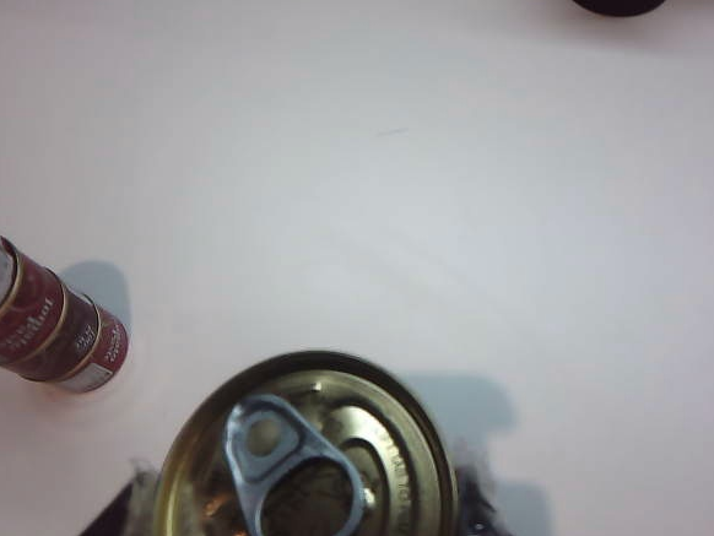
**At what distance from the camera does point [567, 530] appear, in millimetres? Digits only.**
289

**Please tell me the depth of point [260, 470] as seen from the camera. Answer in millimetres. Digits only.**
91

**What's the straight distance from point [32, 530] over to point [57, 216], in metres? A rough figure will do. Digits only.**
0.20

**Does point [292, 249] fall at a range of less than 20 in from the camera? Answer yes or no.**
yes

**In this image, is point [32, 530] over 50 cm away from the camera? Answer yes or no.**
no

